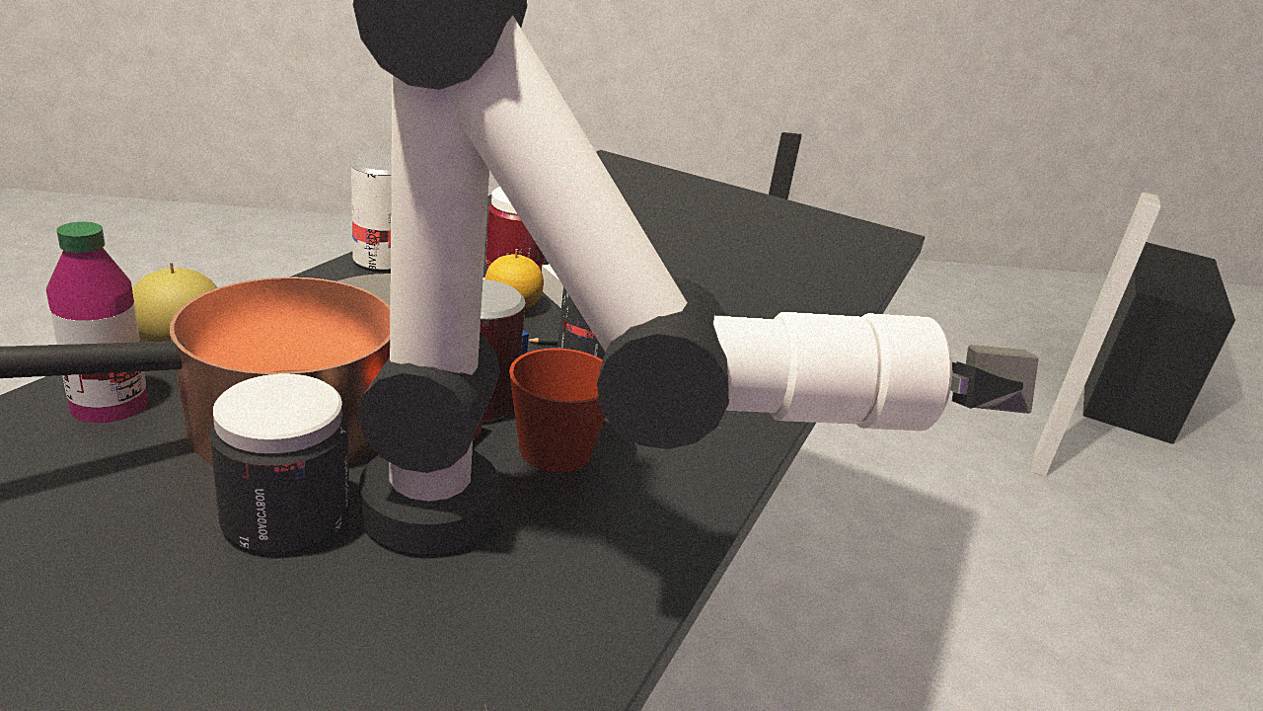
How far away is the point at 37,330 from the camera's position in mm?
2502

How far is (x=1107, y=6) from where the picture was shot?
351.3 centimetres

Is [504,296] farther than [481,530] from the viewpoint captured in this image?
Yes

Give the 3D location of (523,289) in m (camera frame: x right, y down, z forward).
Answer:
(-0.117, -0.071, 0.971)

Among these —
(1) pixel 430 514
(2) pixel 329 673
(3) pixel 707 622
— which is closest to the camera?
(2) pixel 329 673

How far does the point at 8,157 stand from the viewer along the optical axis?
329.1cm

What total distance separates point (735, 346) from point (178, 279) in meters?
0.544

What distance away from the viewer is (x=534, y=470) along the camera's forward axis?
749 mm

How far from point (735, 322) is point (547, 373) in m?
0.271

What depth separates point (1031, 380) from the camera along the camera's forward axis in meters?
0.569

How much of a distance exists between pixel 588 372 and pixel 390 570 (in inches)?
9.55

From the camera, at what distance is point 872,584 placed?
2022 mm

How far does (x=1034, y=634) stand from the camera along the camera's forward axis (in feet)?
6.384

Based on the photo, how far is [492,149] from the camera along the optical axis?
50.9 centimetres

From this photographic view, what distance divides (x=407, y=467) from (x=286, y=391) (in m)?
0.102

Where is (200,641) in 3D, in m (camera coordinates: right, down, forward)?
(-0.264, 0.175, 0.551)

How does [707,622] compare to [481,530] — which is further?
[707,622]
